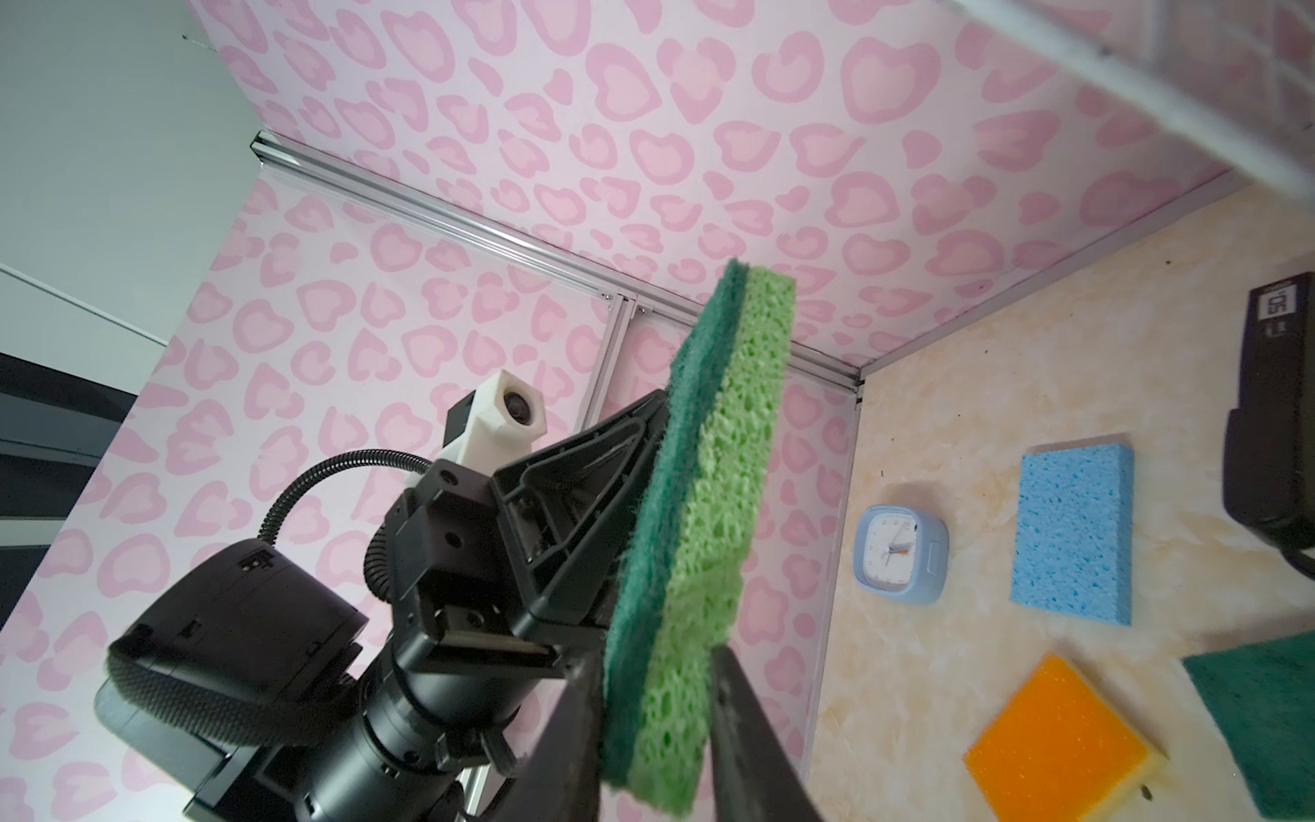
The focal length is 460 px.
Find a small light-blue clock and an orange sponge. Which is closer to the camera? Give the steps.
Small light-blue clock: at (901, 540), depth ≈ 48.3 cm
Orange sponge: at (1057, 760), depth ≈ 30.8 cm
Compare the depths: 30.8 < 48.3
Closer to the camera: orange sponge
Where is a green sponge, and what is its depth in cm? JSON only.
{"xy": [678, 603], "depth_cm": 9.6}
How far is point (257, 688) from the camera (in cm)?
16.2
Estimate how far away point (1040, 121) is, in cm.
35.9
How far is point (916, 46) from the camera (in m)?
0.341
